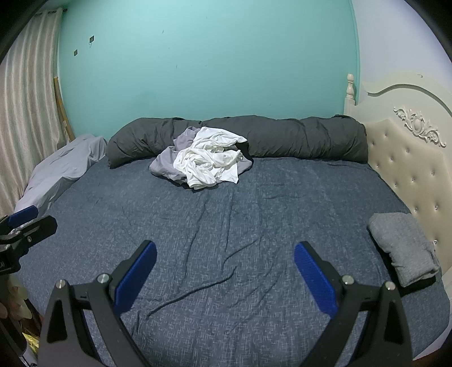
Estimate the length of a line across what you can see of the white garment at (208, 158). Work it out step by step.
Real size: about 30.2 cm
Opposite edges: (178, 152), (236, 165)
Apparent size = sqrt((236 - 178)^2 + (165 - 152)^2) = 59 px
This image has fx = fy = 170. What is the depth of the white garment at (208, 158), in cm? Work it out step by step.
Distance = focal length * real size / apparent size = 170 * 30.2 / 59 = 87.0 cm
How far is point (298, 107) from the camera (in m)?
1.081
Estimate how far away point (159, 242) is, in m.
0.529
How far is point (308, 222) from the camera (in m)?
0.560
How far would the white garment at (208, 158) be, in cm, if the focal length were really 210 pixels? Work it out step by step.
Distance = focal length * real size / apparent size = 210 * 30.2 / 59 = 107.5 cm
